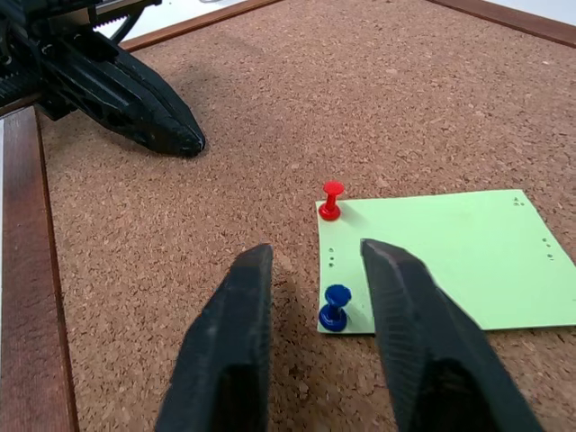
the red pushpin at <330, 200> camera range: 121 mm
the blue pushpin at <335, 307> camera depth: 87 mm
sensor-to-spot at <573, 224> distance: 112 mm
Euclidean distance the blue pushpin at <335, 307> to the red pushpin at <330, 200>: 44 mm
camera proximity the spot at <403, 44> vs the spot at <69, 269>: the spot at <69, 269>
distance from the spot at <39, 74> to the spot at <403, 44>: 189 mm
